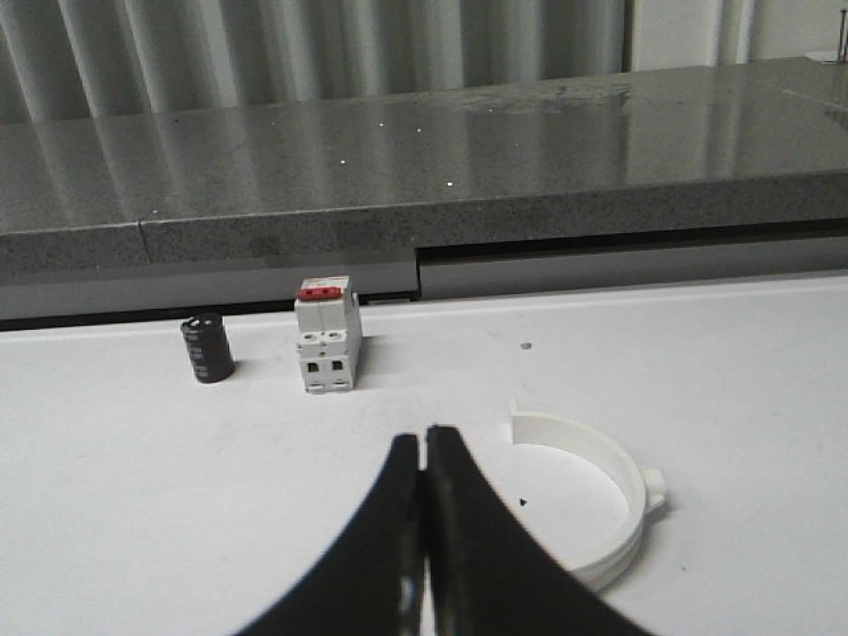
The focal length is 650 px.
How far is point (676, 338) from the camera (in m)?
0.50
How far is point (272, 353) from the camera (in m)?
0.53
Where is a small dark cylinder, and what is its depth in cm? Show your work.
Position in the image: (204, 334)
Opposite edges: (199, 314), (218, 381)
Span in pixels = sqrt((218 - 199)^2 + (381 - 314)^2) = 70 px
Physical span ≈ 5.3 cm
Distance from the camera = focal length * physical span / span in pixels = 650 * 5.3 / 70 = 49.2 cm
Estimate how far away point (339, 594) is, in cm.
6.8
